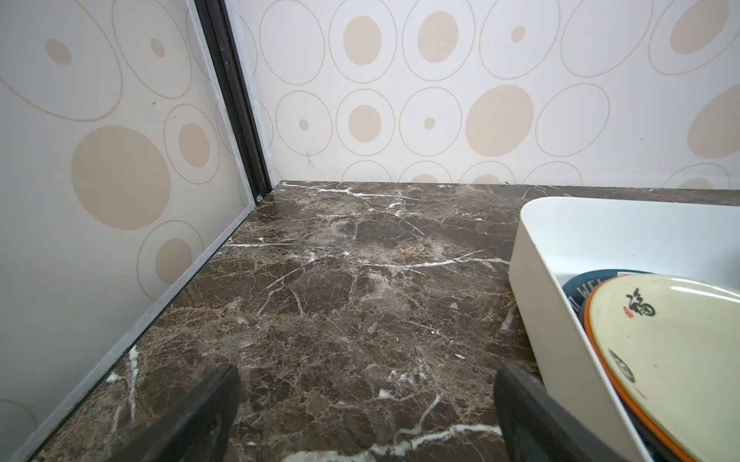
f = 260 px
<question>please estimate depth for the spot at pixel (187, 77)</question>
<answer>It's roughly 36.5cm from the lens.</answer>
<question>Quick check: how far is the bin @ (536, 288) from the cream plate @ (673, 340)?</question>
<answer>Looks like 8.4cm.</answer>
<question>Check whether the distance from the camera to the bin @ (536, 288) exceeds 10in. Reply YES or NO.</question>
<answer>NO</answer>
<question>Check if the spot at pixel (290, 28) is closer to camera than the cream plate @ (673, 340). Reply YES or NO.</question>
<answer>NO</answer>
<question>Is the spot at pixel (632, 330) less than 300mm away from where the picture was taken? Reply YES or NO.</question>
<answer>YES</answer>
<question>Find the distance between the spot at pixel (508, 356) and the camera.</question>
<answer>Roughly 21.3cm from the viewpoint.</answer>
